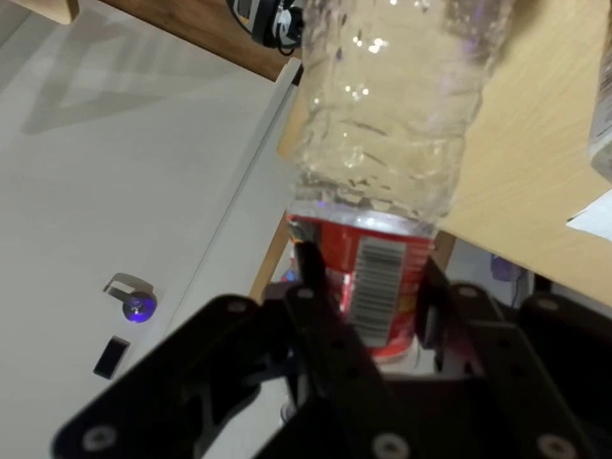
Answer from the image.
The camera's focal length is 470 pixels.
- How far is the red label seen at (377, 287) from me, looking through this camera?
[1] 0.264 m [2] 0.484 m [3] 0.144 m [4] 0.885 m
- [3]
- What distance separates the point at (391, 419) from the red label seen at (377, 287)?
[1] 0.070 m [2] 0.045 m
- [1]
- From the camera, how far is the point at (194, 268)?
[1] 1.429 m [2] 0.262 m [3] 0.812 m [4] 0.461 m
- [1]
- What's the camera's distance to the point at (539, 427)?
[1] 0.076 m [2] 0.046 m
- [1]
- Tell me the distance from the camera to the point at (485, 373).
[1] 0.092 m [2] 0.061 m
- [1]
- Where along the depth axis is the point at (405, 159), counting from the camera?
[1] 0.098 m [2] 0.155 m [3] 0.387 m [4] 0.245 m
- [2]
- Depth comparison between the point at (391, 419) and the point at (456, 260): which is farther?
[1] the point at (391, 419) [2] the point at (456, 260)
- [2]
